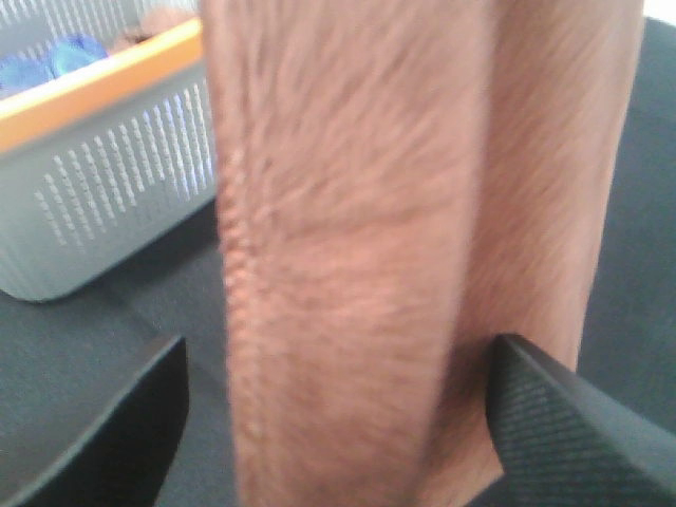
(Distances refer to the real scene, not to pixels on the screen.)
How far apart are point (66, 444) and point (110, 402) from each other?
0.037ft

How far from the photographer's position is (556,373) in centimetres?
9.7

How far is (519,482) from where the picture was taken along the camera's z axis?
10.3 centimetres

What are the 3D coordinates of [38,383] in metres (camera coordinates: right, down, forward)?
(-0.225, 0.111, 0.400)

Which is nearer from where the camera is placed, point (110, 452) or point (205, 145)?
point (110, 452)

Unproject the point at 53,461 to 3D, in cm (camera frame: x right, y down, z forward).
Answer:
(-3.8, 3.0, 7.0)

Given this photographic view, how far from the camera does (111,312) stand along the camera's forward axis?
1.459 feet

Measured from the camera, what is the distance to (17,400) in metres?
0.391

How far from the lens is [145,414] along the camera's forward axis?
94mm

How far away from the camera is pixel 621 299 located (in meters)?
0.489

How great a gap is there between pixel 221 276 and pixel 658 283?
409mm

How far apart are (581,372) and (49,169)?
0.435 meters

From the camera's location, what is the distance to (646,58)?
2.539ft

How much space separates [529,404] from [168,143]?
394 millimetres

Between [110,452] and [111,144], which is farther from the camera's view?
[111,144]

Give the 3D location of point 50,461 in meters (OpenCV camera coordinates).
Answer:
(-0.038, 0.030, 0.070)

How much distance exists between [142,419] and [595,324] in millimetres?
459

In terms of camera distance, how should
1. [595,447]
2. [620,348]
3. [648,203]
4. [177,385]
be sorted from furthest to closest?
[648,203]
[620,348]
[177,385]
[595,447]

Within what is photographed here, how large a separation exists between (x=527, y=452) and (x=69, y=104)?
1.144 ft

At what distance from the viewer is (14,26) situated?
0.587 meters

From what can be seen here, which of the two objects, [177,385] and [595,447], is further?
[177,385]

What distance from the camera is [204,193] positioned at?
513 millimetres

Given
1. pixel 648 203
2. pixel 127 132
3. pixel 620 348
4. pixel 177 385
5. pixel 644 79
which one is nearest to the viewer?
pixel 177 385
